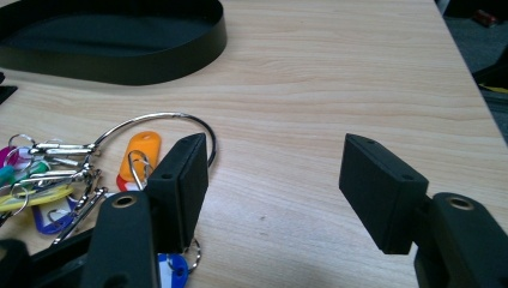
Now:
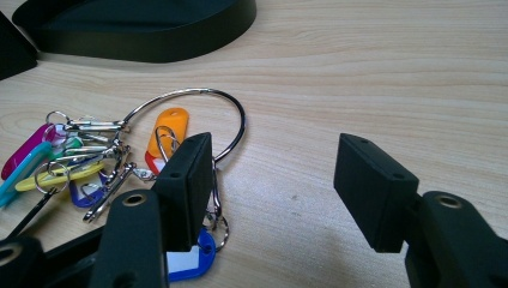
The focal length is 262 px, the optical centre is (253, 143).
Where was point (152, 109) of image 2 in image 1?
[124, 132]
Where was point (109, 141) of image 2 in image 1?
[79, 165]
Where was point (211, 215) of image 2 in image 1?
hidden
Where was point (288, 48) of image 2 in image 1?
[256, 76]
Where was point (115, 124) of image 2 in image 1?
[85, 147]
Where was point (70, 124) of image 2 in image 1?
[36, 147]
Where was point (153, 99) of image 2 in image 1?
[126, 121]
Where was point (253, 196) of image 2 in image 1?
[224, 218]
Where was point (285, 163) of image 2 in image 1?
[254, 186]
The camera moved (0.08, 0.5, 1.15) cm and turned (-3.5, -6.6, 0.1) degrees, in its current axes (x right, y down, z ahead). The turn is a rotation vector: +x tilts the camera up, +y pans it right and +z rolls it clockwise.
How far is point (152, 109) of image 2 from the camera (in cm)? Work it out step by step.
Match in image 1: (124, 132)
Lens distortion: small
Corrected for the turn = (124, 132) rotated by (3.5, 6.6, -0.1) degrees = (159, 117)
Shift in y = 117 - 109 = 8 px, too small to triangulate
Estimated depth ≈ 19.7 cm
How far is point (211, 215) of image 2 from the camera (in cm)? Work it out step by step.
Match in image 1: hidden, so can't triangulate
Estimated depth ≈ 13.0 cm
